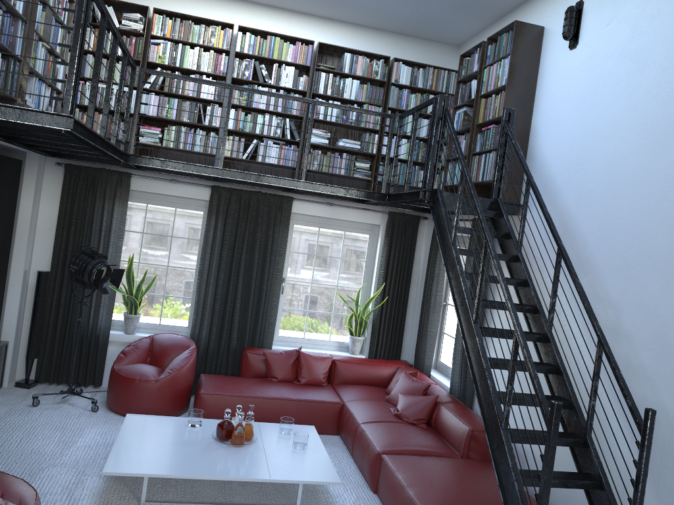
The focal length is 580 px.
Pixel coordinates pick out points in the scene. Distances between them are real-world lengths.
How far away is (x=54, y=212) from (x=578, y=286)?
5.29 m

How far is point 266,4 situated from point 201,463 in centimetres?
493

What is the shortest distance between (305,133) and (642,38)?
3.56m

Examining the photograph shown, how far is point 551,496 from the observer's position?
427 centimetres

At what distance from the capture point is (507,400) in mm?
3417

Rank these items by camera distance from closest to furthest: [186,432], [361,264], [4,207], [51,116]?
[51,116], [186,432], [4,207], [361,264]

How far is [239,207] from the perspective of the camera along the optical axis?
6630mm

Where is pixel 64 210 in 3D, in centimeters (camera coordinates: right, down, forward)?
(-291, -20, 625)

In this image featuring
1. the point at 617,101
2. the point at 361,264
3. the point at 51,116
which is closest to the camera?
the point at 51,116

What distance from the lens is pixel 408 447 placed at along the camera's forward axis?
4833 mm

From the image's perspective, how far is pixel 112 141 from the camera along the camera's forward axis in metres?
4.97

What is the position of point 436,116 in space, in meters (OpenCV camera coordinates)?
(0.85, -0.97, 5.01)

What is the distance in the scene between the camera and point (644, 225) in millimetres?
3717

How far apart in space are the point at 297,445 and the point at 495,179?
2828mm

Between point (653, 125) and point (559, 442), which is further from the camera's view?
point (653, 125)

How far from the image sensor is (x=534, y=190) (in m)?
4.49

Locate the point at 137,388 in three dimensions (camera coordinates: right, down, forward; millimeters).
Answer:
(-1919, 1536, 5601)

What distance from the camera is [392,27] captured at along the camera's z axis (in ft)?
22.6

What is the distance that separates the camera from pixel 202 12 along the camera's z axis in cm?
657

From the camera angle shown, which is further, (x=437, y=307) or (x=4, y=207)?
(x=437, y=307)

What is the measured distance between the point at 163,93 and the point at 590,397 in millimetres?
5038

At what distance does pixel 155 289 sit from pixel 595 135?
4841 mm

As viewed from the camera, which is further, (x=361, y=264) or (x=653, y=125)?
(x=361, y=264)
